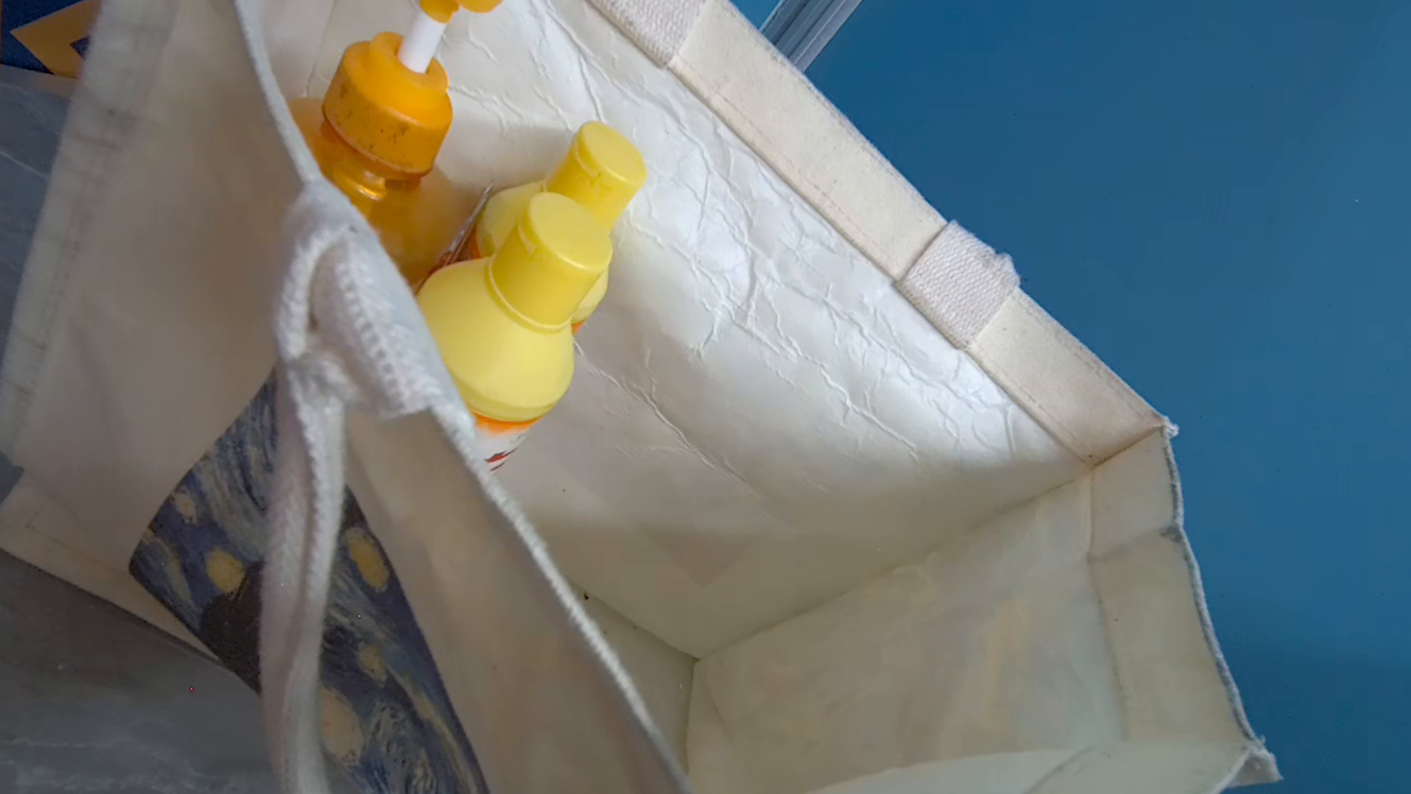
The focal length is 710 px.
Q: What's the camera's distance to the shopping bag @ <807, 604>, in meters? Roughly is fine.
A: 0.40 m from the camera.
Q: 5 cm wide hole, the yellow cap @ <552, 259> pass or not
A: Yes
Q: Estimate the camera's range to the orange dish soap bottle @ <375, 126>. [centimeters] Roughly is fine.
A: 21 cm from the camera.
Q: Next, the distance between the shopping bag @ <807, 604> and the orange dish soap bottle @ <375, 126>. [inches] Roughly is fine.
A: I get 12 in.
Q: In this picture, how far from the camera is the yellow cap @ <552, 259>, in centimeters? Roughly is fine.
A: The yellow cap @ <552, 259> sits about 20 cm away.
